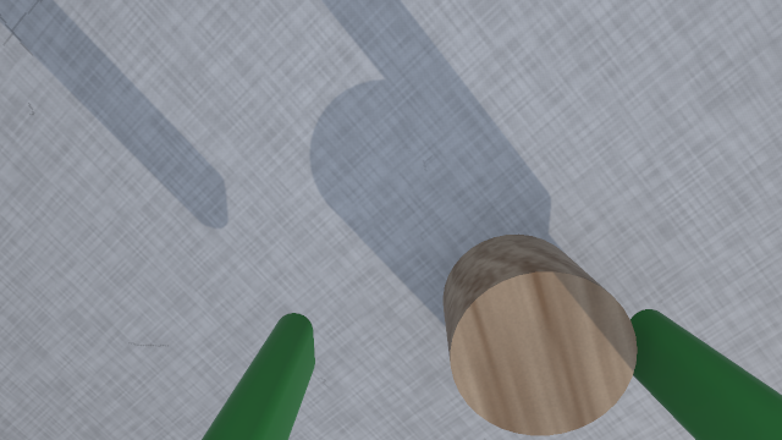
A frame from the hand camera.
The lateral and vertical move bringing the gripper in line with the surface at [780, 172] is 9 cm right and 5 cm up.
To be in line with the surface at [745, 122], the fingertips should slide 8 cm right.
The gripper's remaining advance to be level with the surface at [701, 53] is 2 cm.
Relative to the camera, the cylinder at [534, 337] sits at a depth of 10 cm.
